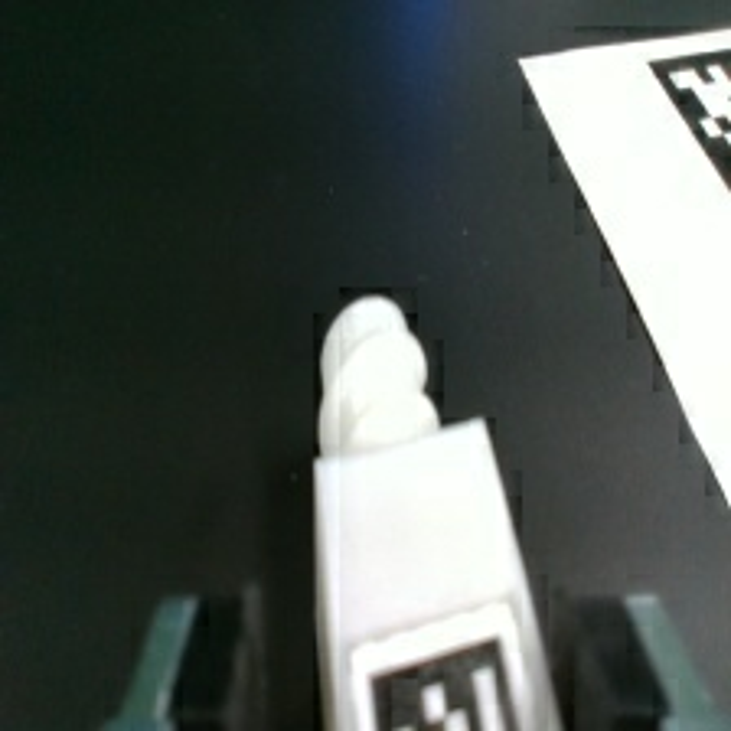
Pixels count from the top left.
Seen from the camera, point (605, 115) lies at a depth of 7.4 in.
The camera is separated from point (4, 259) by 5.6 in.
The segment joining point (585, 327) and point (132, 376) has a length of 4.8 in.
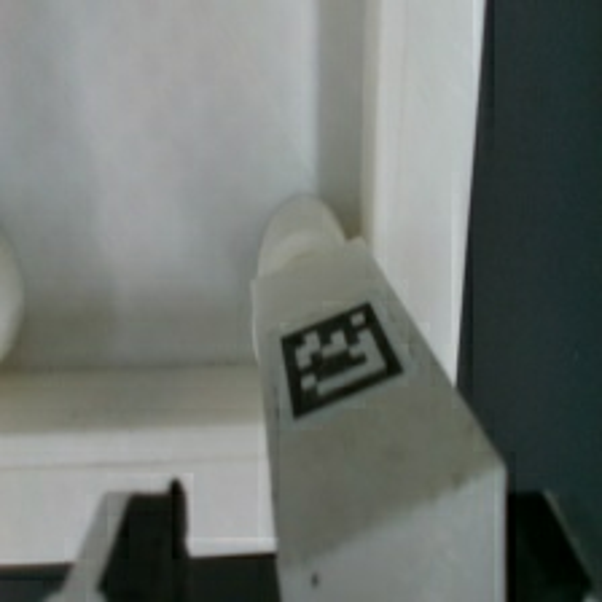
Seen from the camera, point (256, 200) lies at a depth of 5.8 in.
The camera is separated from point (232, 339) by 6.1 in.
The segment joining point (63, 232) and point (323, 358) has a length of 4.2 in.
